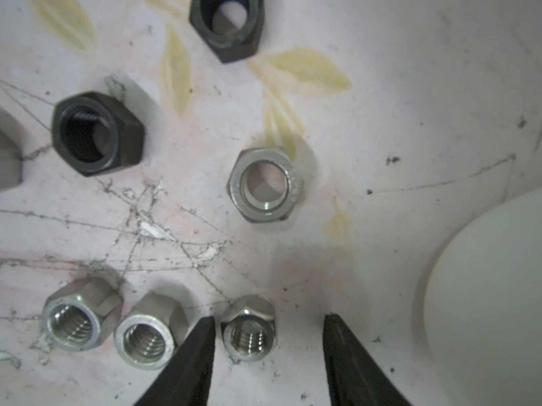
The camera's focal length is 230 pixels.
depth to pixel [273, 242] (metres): 0.09
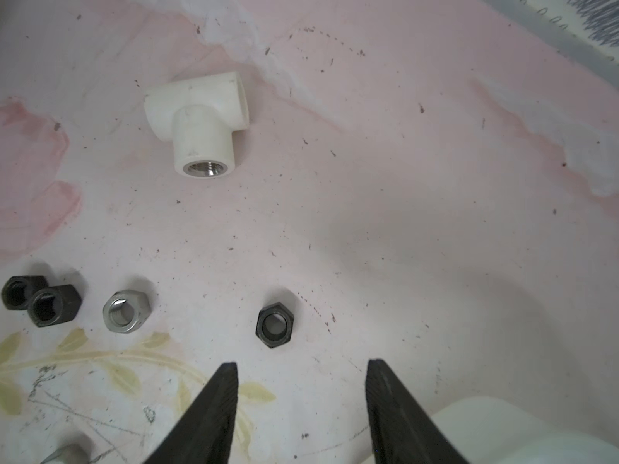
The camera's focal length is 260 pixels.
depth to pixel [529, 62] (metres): 0.22
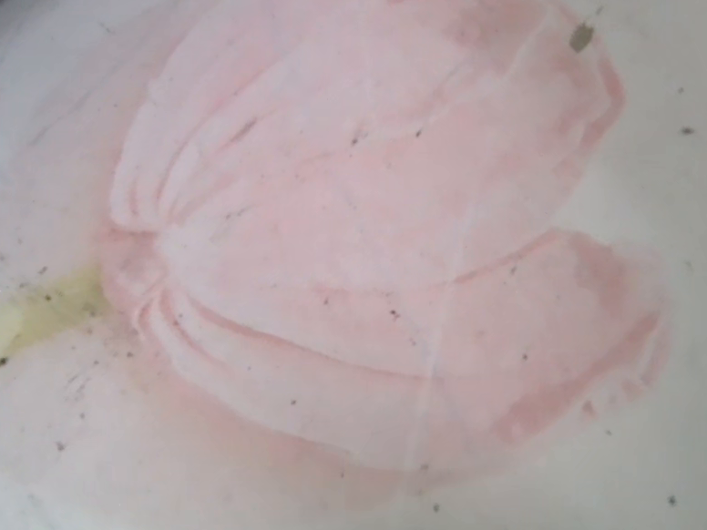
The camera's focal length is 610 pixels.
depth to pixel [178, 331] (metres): 0.12
